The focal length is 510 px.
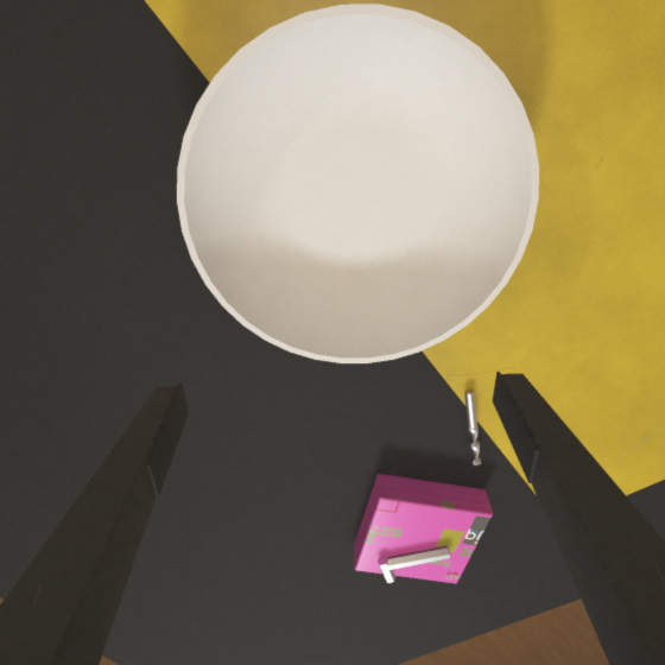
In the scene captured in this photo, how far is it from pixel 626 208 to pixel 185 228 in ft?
0.678

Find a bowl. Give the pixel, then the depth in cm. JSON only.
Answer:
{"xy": [358, 183], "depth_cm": 23.8}

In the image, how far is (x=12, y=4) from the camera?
208 mm

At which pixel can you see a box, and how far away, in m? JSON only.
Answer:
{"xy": [420, 525], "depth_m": 0.333}

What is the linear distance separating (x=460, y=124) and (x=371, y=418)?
0.175m

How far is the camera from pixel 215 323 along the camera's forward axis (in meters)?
0.283

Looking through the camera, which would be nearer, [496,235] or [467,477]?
[496,235]

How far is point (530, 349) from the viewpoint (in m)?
0.287

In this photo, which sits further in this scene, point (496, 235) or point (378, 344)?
point (378, 344)

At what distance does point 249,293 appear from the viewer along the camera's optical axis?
248mm

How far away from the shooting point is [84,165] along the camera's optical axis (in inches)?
9.46

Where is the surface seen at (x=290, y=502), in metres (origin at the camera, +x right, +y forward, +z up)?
(-0.029, 0.355, -0.118)

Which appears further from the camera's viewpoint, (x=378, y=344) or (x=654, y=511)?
(x=654, y=511)

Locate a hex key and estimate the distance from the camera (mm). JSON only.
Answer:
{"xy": [411, 559], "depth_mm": 342}

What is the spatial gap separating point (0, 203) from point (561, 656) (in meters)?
2.261

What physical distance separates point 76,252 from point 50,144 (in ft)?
0.174

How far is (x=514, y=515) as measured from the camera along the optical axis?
359 millimetres

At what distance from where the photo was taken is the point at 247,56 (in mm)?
187

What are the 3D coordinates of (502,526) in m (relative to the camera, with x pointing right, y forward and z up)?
(0.122, 0.365, -0.139)

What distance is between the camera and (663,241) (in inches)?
10.01
